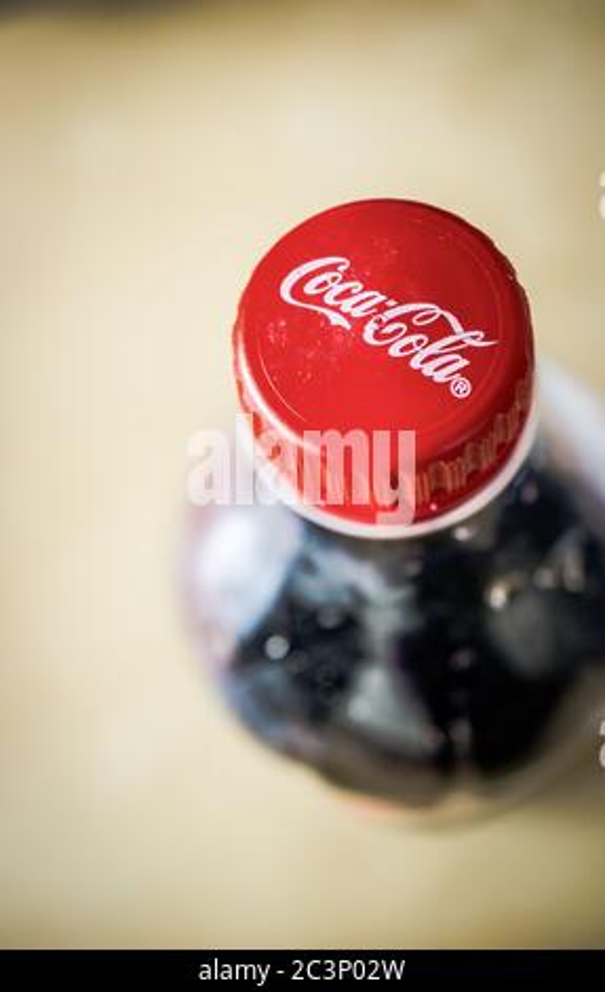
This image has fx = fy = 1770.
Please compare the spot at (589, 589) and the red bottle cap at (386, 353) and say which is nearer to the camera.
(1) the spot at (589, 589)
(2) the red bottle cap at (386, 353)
(2) the red bottle cap at (386, 353)
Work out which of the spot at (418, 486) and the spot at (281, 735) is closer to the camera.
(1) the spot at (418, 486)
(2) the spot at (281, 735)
(1) the spot at (418, 486)
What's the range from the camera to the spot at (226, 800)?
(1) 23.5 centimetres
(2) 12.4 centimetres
(1) 23.5 centimetres
